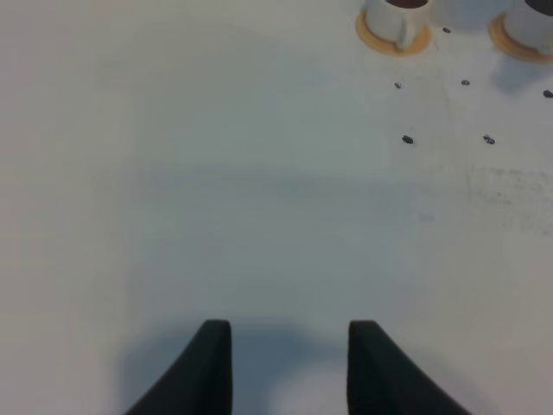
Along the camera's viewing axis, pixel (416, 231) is 384 millimeters out.
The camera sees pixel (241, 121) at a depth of 425 millimeters.
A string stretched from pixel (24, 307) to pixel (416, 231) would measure 269 millimeters.
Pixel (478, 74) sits 474 millimeters from the camera.
